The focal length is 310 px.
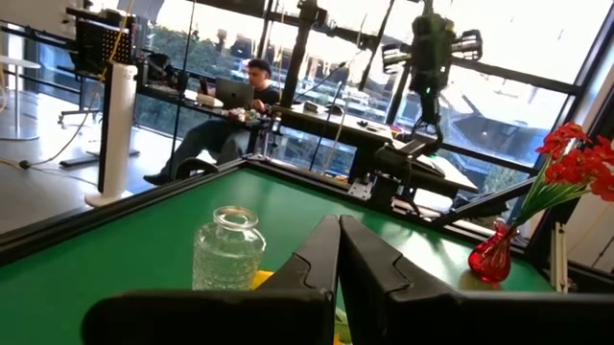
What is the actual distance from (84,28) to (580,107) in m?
4.17

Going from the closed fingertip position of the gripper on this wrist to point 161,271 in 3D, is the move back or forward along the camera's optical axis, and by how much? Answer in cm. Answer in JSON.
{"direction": "forward", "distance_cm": 26.1}

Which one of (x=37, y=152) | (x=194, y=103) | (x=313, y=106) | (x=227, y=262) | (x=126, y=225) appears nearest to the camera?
(x=227, y=262)

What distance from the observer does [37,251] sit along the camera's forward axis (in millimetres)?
345

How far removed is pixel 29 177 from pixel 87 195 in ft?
1.86

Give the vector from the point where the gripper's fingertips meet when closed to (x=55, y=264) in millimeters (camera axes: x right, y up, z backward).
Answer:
(-288, -77, -225)

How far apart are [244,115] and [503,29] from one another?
2.56m

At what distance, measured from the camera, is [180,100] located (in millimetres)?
2199

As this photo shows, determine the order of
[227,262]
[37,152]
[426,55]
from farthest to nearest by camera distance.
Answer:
1. [37,152]
2. [426,55]
3. [227,262]

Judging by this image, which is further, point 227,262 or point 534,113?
point 534,113

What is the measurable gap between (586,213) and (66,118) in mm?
5469

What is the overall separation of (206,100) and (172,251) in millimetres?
2101

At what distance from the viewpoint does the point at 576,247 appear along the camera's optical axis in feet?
9.56

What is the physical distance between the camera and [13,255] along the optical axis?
32.2cm

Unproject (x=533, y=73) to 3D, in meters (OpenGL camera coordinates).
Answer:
(2.139, 0.978, -2.929)

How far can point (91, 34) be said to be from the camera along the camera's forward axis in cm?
216.4

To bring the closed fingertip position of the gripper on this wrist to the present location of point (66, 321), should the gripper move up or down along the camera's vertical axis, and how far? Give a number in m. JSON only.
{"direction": "down", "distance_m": 0.112}

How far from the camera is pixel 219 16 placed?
3363 mm

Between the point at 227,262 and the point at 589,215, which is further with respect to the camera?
the point at 589,215

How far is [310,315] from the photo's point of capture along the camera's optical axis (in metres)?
0.03

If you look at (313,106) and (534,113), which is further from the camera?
(534,113)

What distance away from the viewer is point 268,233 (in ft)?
1.73

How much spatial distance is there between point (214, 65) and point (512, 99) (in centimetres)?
316.2

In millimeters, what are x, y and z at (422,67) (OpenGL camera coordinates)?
(210, 201, -575)

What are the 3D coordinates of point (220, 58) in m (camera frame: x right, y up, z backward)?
(-1.001, 1.306, -3.455)

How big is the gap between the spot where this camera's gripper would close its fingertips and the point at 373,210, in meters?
0.68

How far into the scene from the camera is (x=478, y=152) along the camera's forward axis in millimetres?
3261
